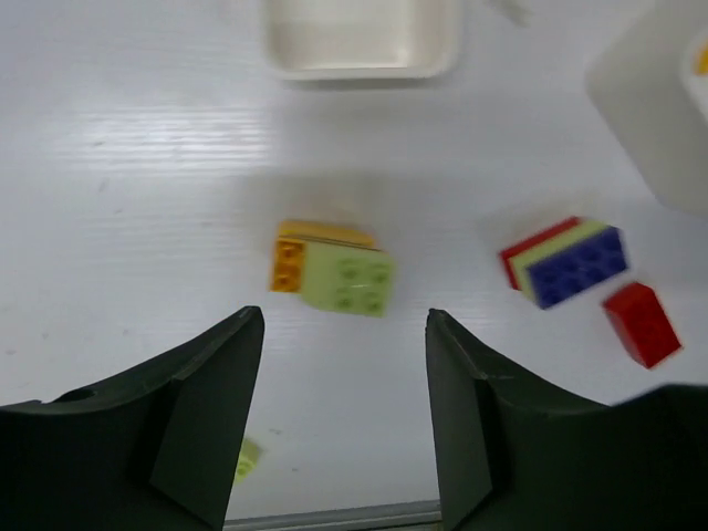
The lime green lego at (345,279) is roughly 0.05 meters across.
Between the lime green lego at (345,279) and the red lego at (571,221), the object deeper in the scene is the red lego.
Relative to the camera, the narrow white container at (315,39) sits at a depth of 0.26 meters.
